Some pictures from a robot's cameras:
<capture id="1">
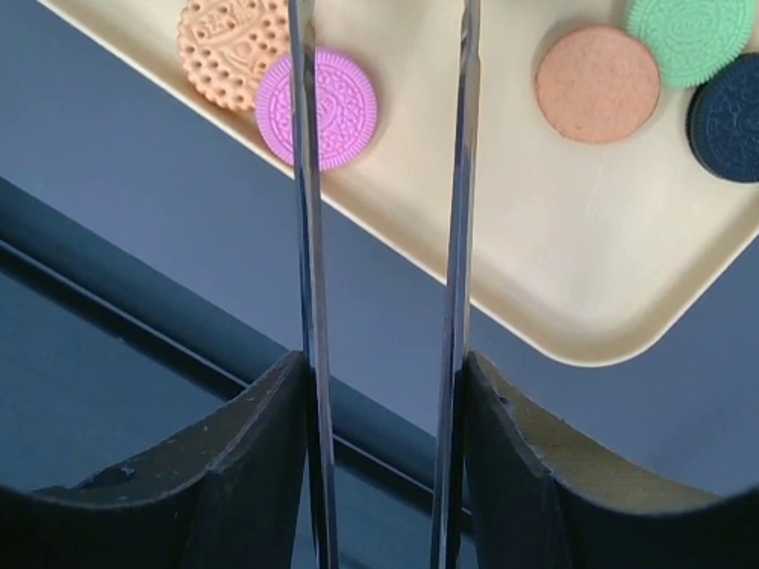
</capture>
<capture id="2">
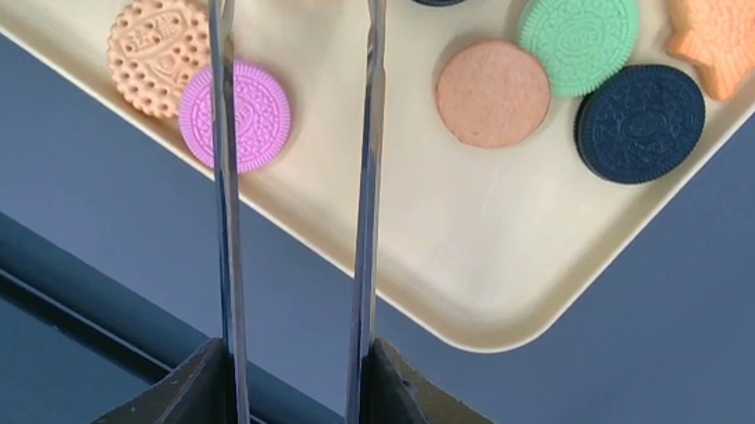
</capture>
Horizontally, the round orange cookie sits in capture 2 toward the right.
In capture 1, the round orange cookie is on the right.
